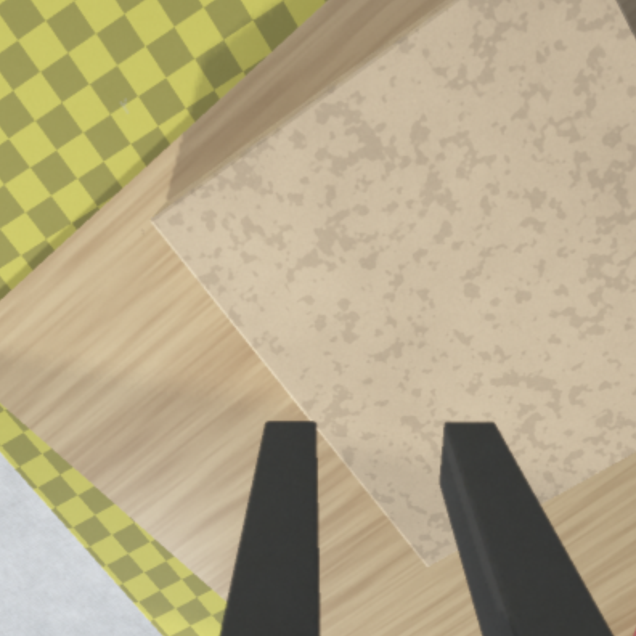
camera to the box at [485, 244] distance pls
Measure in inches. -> 7.4 in.
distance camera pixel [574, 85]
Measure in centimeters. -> 17.3 cm.
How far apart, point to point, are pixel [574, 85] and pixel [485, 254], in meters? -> 0.046 m.
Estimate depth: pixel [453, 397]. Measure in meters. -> 0.204 m.
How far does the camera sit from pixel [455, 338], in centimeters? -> 19.7 cm.
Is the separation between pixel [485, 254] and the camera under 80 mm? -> No.
